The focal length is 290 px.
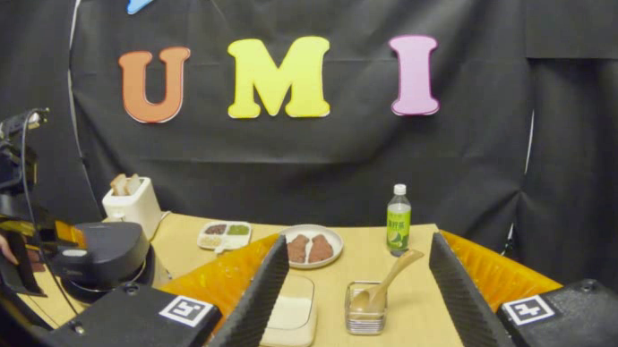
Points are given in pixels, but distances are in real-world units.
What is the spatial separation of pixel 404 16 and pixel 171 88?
34.42 inches

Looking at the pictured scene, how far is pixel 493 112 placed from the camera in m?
0.837

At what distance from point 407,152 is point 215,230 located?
0.702m

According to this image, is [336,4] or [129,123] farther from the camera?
[129,123]

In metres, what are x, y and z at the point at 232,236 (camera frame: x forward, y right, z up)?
(0.850, -0.238, -0.224)

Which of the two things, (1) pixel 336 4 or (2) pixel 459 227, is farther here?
(2) pixel 459 227

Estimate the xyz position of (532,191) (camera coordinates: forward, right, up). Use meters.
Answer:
(0.826, 0.801, -0.117)

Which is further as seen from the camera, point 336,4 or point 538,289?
point 336,4

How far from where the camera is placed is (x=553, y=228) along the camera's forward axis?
72.3 centimetres

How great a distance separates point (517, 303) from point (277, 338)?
518 millimetres

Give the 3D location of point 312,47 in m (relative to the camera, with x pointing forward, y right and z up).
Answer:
(0.870, 0.000, 0.466)

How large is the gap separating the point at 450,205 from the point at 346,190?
38.8cm

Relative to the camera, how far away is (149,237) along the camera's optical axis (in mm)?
789

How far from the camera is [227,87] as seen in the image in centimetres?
92.9

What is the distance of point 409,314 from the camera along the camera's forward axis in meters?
0.515

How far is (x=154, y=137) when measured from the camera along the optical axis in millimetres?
975

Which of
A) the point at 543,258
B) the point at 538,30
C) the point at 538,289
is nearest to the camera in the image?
the point at 538,289

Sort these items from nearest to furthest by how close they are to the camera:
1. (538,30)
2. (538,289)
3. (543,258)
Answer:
(538,289)
(538,30)
(543,258)

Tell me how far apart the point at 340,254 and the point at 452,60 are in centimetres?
79.1

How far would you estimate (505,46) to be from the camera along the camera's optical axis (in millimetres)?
765

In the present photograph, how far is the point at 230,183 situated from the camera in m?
1.036

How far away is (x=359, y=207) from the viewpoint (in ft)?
3.351

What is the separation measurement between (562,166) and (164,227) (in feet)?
4.439
